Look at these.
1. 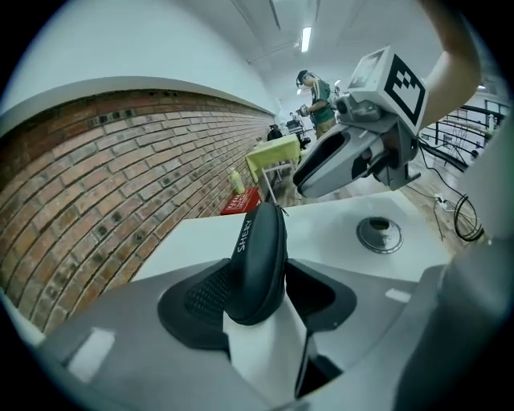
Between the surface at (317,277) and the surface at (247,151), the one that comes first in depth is the surface at (317,277).
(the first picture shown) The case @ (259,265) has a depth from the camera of 10.5 centimetres.
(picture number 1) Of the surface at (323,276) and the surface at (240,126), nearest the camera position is the surface at (323,276).
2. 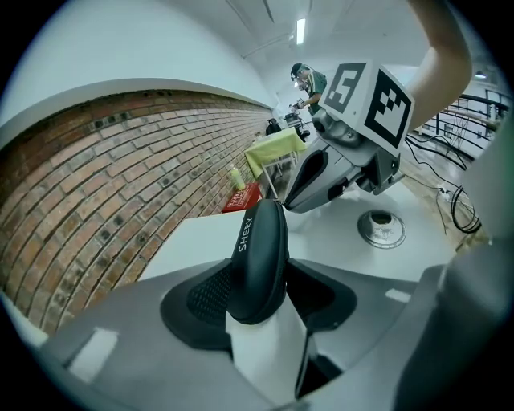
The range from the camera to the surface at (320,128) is 12.1 centimetres.
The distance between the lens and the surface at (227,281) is 8.3 centimetres.
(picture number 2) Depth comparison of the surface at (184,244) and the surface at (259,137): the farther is the surface at (259,137).
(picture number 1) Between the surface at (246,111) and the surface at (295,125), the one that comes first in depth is the surface at (246,111).
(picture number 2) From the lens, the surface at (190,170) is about 65.6 centimetres away.
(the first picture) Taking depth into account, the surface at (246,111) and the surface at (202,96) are 101.6 centimetres apart.
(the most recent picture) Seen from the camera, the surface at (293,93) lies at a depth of 322.7 centimetres.
